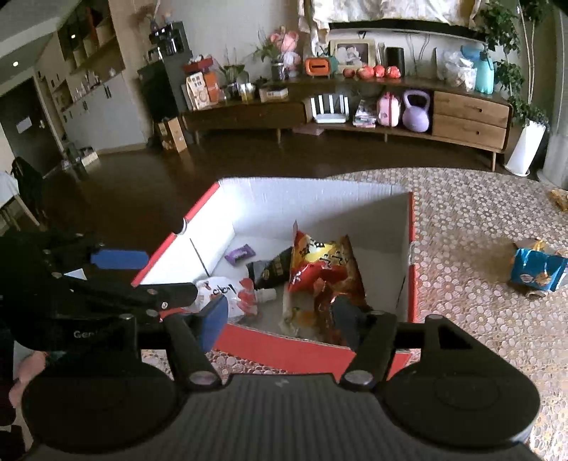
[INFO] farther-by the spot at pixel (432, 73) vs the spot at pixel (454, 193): 90 cm
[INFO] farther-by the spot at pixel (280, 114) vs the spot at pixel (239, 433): 173 cm
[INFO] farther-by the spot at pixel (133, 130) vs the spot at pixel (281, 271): 221 cm
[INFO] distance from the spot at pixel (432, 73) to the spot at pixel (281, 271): 185 cm
